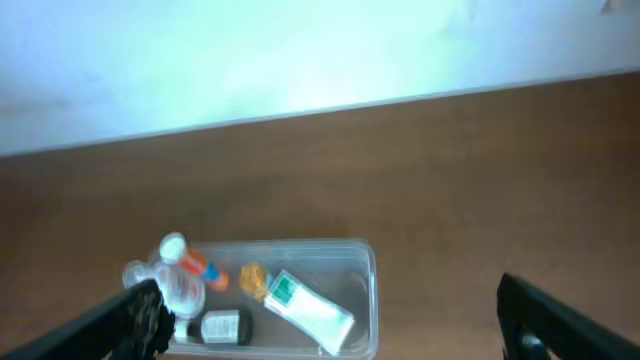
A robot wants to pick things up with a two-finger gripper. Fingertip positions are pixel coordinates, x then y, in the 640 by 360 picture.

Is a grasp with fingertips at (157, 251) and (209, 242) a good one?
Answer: Yes

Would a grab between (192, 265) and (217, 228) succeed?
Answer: No

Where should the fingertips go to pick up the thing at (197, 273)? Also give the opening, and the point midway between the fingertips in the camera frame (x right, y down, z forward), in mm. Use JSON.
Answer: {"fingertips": [[171, 275], [197, 238]], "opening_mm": 58, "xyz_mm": [-180, 106, 440]}

